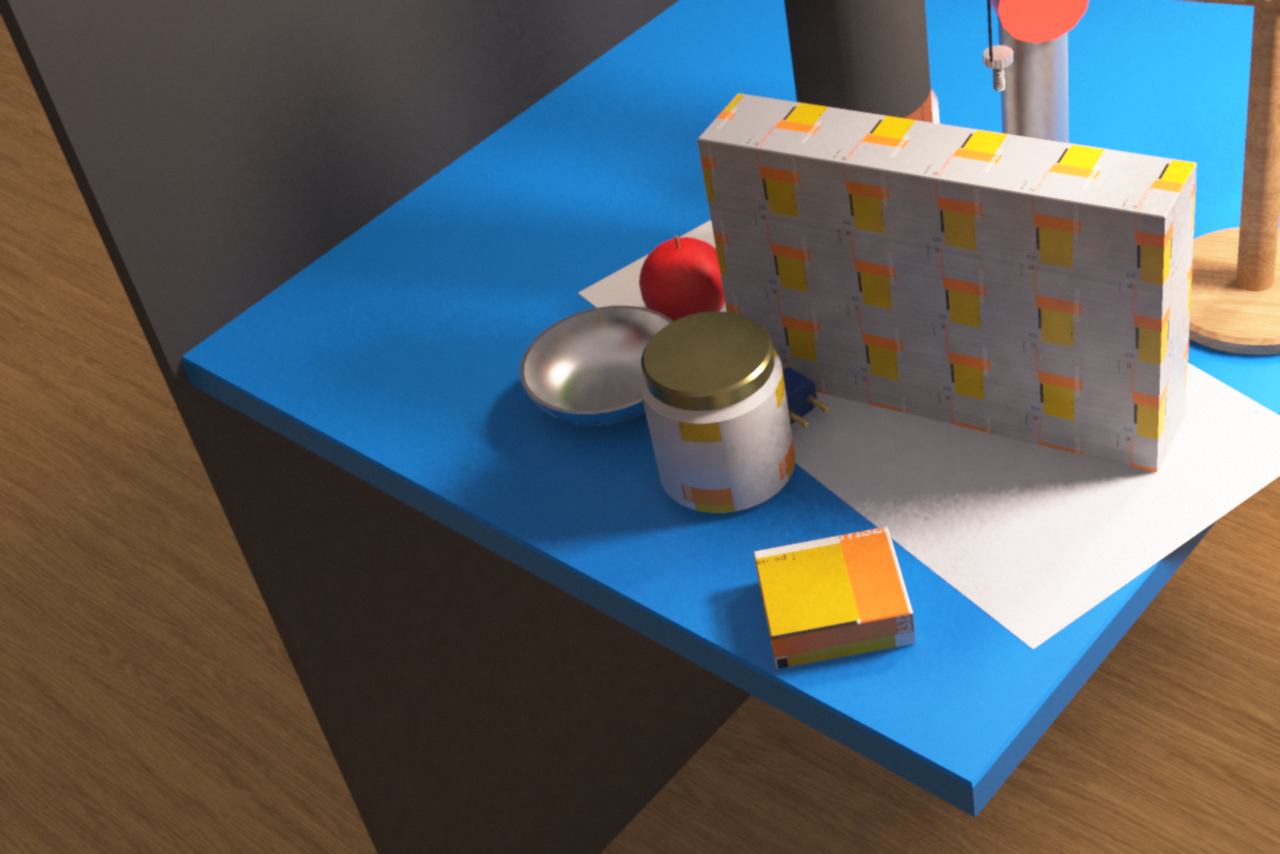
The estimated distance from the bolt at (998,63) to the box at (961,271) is 17 centimeters.
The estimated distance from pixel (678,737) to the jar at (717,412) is 110 centimeters.
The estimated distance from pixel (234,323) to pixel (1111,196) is 69 centimeters.
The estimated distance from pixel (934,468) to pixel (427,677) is 73 centimeters.
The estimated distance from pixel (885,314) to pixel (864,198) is 9 centimeters.
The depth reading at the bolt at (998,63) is 115 centimeters.
